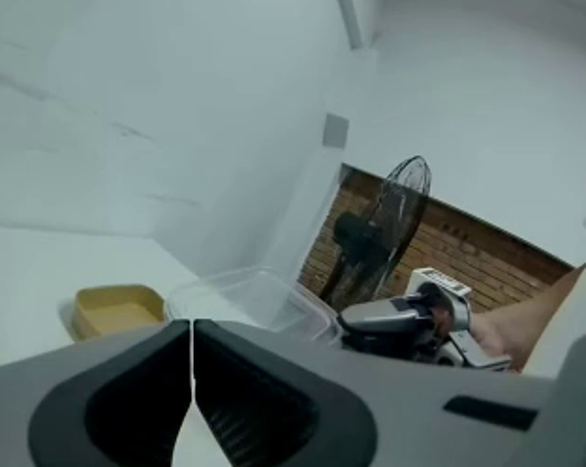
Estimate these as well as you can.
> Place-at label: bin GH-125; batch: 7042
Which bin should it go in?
Bin GH-125
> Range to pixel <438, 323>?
About 306 millimeters.
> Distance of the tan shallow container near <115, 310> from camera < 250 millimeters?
No.
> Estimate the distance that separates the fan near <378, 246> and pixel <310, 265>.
About 929 millimeters.
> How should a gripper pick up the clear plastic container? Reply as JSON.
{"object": "clear plastic container", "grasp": "pinch one side wall near the rim", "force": "gentle", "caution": "thin plastic may flex or crack if squeezed hard"}
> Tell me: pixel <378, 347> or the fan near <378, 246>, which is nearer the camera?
Pixel <378, 347>.
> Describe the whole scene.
A gripper's dark jaws are in the foreground, facing a white surface with a small yellowish tray and a clear plastic container on it. To the right, a person's arm is next to a grey and black device. Behind are pale walls, a black fan and a section of brown brickwork.
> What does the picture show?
A gripper's view of a white tabletop with a yellowish tray and a clear container, with a person's arm, a grey device and a fan off to the right.
